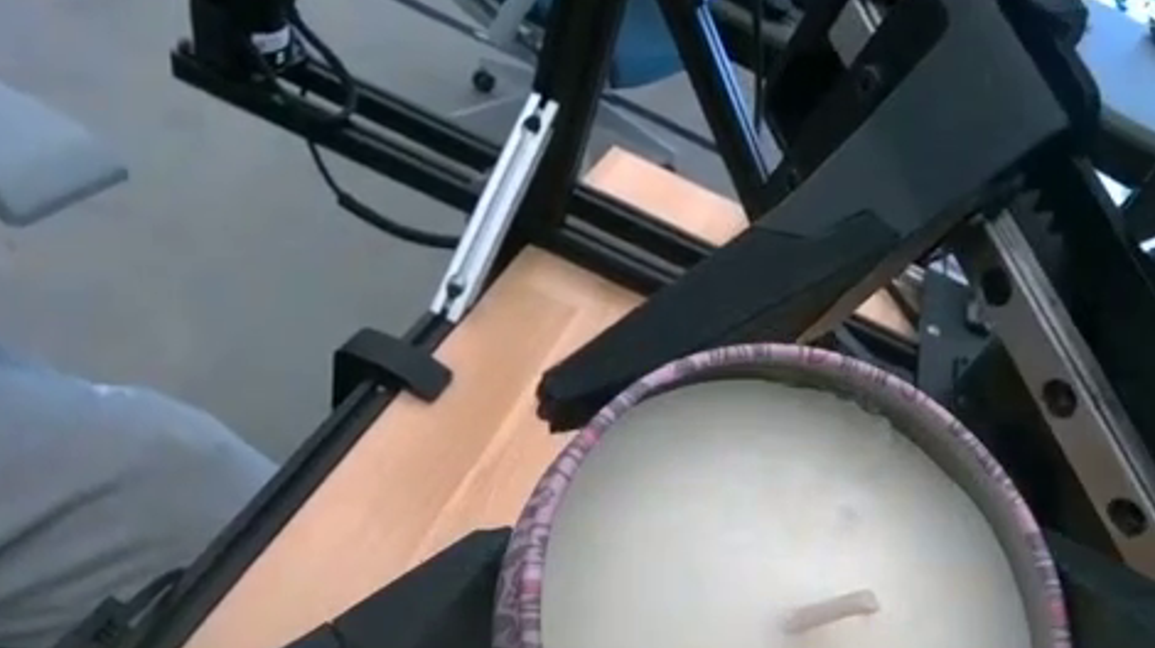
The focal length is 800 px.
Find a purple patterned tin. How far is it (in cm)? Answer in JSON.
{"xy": [785, 636], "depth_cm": 8.6}
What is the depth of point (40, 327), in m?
1.08
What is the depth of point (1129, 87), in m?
0.94
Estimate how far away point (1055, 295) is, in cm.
12.8
